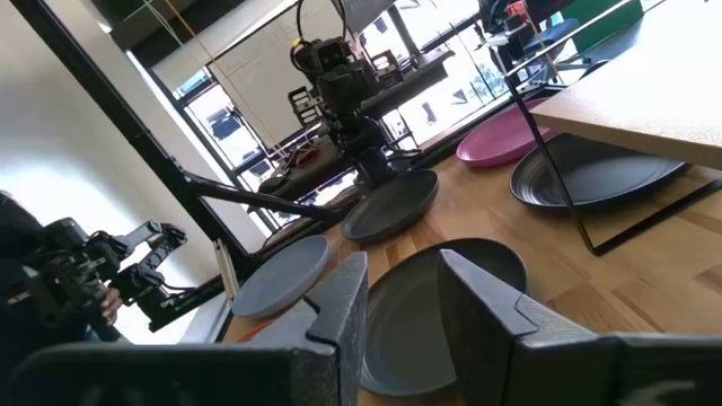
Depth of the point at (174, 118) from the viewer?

Approximately 128.9 inches.

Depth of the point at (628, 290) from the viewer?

Approximately 11.1 inches.

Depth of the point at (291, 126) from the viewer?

Approximately 126.7 inches.

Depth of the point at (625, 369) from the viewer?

Approximately 1.5 inches.

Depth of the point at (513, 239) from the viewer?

Approximately 16.3 inches.

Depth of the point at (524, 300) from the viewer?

Approximately 2.8 inches.

